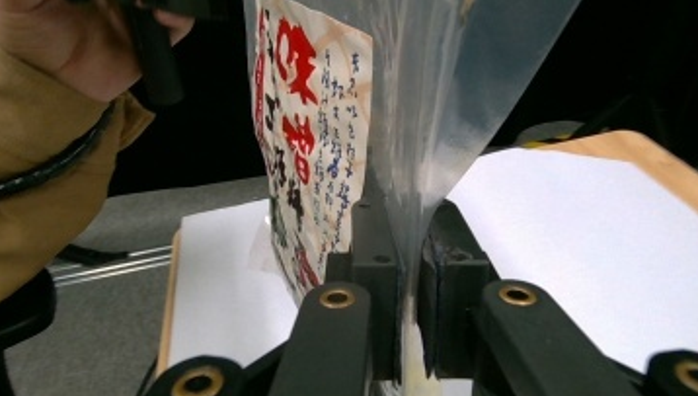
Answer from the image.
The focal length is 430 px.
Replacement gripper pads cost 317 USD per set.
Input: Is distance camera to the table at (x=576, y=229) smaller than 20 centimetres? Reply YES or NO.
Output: NO
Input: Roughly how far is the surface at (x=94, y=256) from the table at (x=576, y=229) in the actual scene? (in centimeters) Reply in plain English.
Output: About 137.5 centimetres apart.
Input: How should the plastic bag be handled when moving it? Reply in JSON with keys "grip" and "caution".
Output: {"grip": "pinch it firmly between the jaws", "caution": "move slowly so the thin plastic doesn't slip or tear"}
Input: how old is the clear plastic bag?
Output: can't tell from the photo
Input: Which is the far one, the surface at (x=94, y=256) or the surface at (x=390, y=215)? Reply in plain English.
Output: The surface at (x=94, y=256) is the farther one.
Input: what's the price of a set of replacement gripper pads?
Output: 317 USD
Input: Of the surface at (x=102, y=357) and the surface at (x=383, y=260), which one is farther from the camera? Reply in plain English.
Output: The surface at (x=102, y=357) is deeper.
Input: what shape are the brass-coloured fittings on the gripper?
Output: They're round rings with a hole in the middle.
